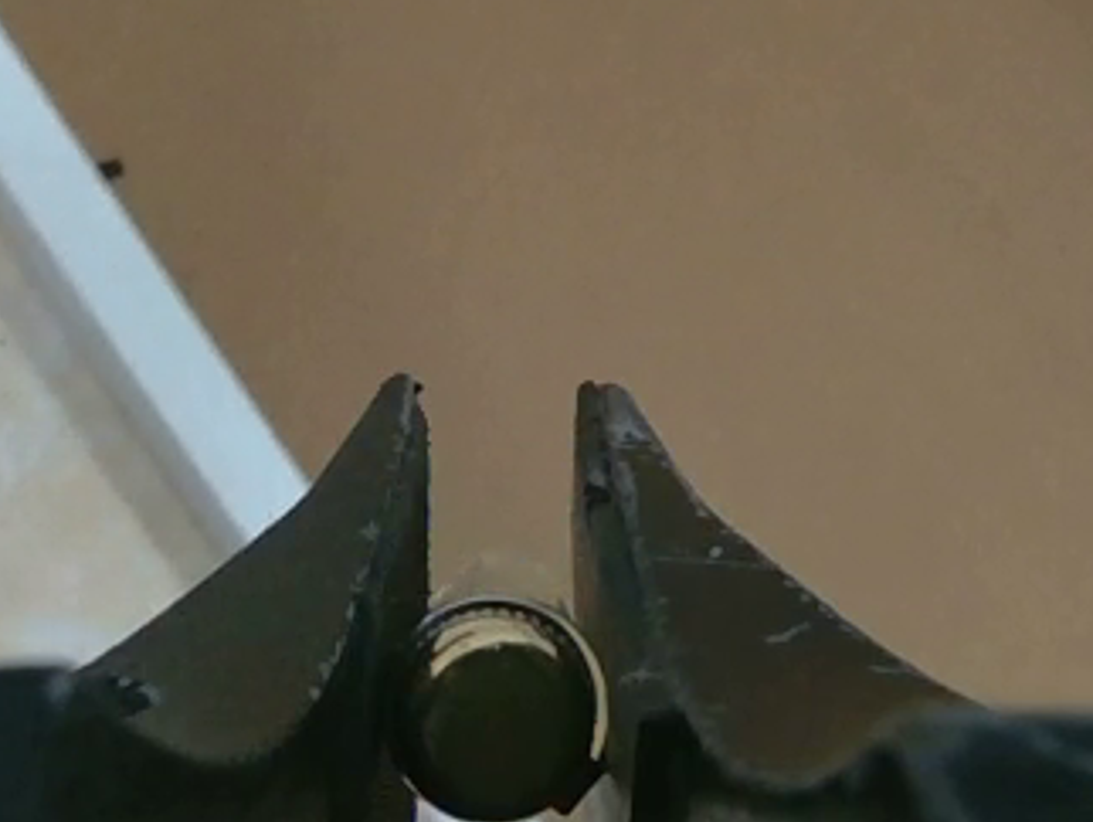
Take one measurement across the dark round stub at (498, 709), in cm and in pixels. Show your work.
Physical size ~ 1.5 cm
Edge pixels: (498, 599), (498, 820)
Size in pixels = 820 - 599 = 221 px
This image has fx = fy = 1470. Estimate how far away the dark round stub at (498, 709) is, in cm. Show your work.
Depth = focal length * physical size / size in pixels = 1470 * 1.5 / 221 = 10.0 cm
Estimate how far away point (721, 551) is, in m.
0.104
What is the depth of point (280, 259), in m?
0.346
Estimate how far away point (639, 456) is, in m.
0.126
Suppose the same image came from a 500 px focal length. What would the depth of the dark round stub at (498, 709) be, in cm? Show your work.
Depth = focal length * physical size / size in pixels = 500 * 1.5 / 221 = 3.4 cm
